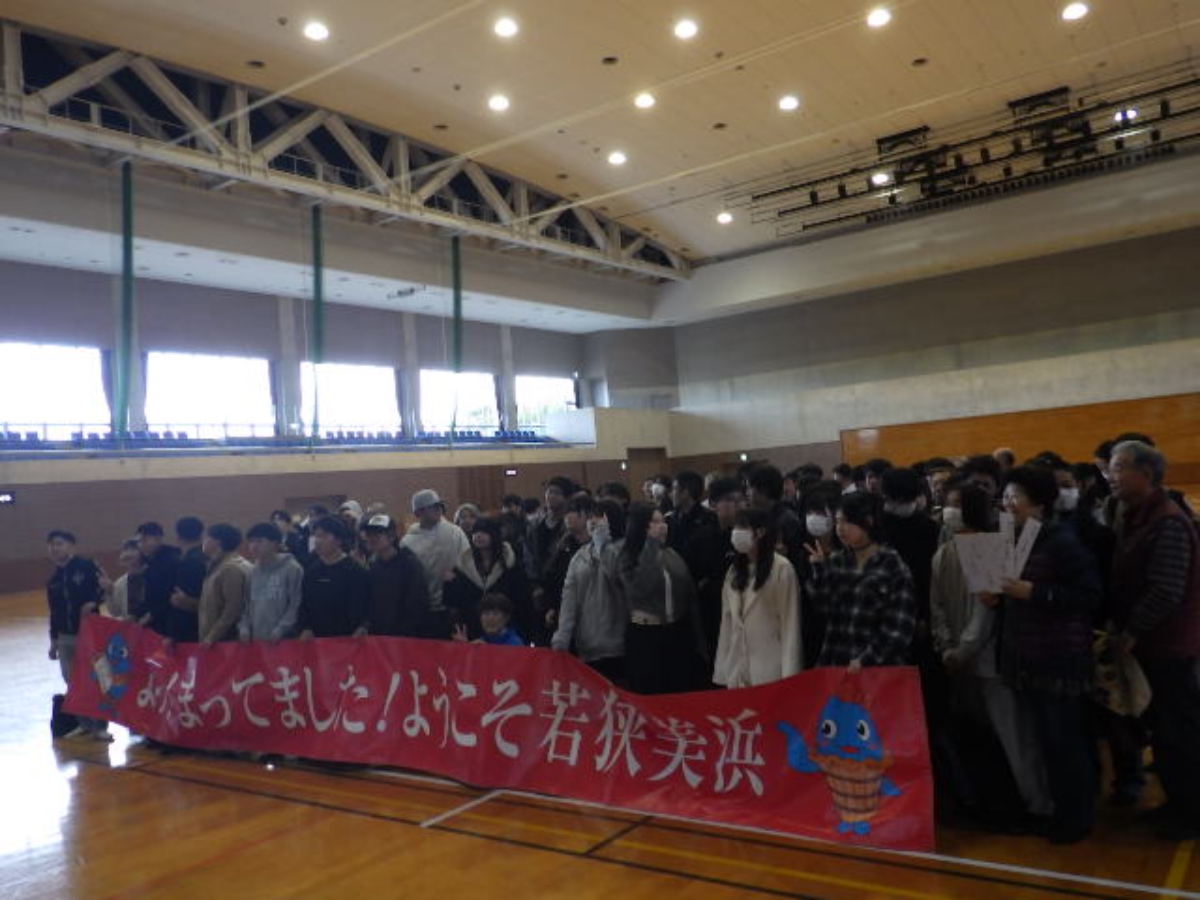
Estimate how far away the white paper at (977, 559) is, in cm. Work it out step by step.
Edges: (980, 532), (980, 593)
True size ≈ 25.9 cm
Apparent size = 593 − 532 = 61 px
Focal length ≈ 970 px
Depth = focal length × true size / apparent size = 970 × 25.9 / 61 = 411.9 cm
